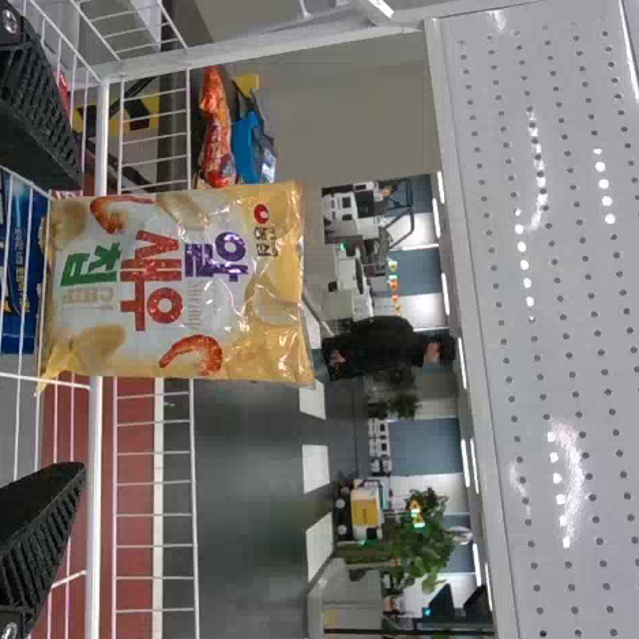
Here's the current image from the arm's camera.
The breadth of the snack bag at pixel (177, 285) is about 20.6 cm.
